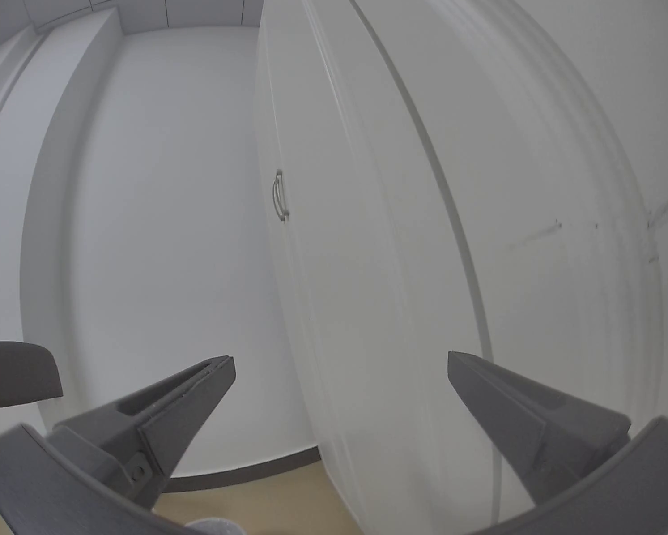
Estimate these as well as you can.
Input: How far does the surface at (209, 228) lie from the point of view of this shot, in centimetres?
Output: Maybe 97.5 centimetres.
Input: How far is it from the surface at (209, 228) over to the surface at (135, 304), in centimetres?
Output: Around 47.8 centimetres, point to point.
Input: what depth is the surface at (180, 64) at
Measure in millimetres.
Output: It's roughly 984 millimetres from the lens.
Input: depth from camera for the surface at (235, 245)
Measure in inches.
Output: Maybe 39.7 inches.
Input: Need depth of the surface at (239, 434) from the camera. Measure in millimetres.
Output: I'd say 883 millimetres.
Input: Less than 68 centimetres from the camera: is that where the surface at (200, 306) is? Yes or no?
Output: no
